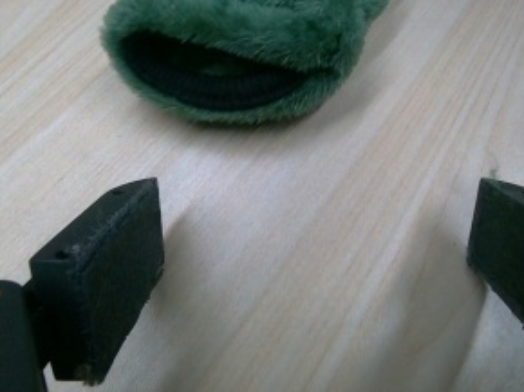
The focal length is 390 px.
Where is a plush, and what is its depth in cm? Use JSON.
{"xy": [232, 33], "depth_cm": 9.9}
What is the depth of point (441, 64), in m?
0.13
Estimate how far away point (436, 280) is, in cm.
10.1
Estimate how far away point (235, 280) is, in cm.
10.1
